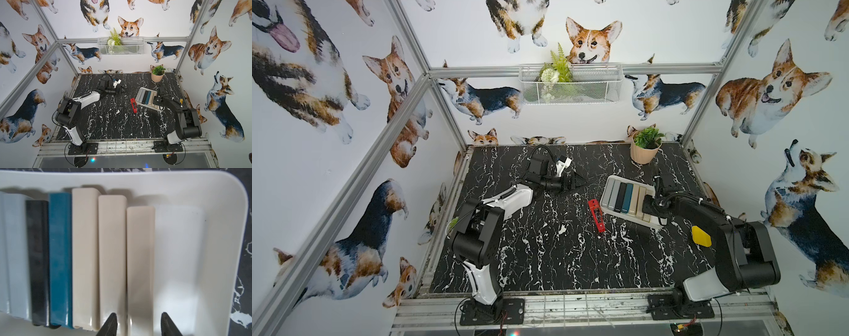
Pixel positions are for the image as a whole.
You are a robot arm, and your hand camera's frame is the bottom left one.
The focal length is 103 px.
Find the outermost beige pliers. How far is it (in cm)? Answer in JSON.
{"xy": [140, 261], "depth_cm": 9.6}
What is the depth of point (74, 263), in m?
0.10
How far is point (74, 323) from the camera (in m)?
0.11
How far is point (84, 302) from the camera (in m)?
0.10
